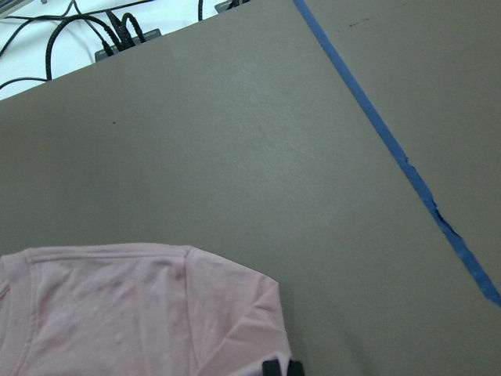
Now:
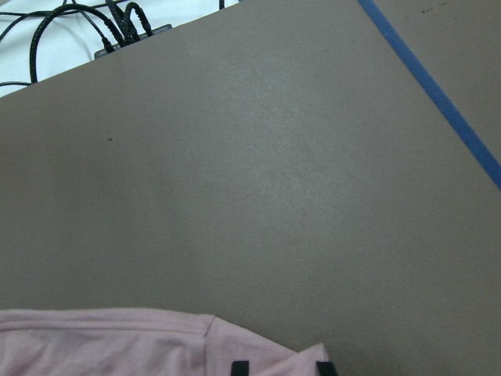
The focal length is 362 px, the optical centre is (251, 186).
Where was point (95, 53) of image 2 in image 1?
[95, 53]
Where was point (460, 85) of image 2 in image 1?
[374, 81]
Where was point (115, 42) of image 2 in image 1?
[112, 44]
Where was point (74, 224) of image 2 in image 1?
[88, 185]
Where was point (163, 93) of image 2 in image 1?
[153, 88]
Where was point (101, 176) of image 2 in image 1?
[107, 151]
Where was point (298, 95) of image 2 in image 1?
[255, 89]
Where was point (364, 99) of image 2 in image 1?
[304, 91]
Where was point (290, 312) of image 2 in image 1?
[244, 242]
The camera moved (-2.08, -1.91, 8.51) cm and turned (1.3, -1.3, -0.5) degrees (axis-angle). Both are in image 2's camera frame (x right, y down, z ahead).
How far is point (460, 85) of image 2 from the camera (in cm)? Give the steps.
Same point in image 1: (374, 81)
Lens distortion: small
With the camera's turn undone = (374, 81) rotated by (-1.3, 1.3, 0.5) degrees = (383, 90)
Parallax in x = 383 - 460 = -77 px
Pixels from centre = 383 - 251 = 132 px
Depth = (focal length * move right - pixels from centre * move ahead) / parallax = (362 * (-2.08) - 132 * 8.51) / (-77) = (-752.96 - 1123.32) / (-77) = -1876.28 / (-77) = 24.4 cm
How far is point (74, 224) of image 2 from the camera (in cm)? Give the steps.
Same point in image 1: (88, 185)
Lens distortion: small
With the camera's turn undone = (88, 185) rotated by (-1.3, 1.3, 0.5) degrees = (98, 192)
Parallax in y = 192 - 224 = -32 px
Pixels from centre = 192 - 186 = 6 px
Depth = (focal length * move down - pixels from centre * move ahead) / parallax = (362 * (-1.91) - 6 * 8.51) / (-32) = (-691.42 - 51.06) / (-32) = -742.48 / (-32) = 23.2 cm
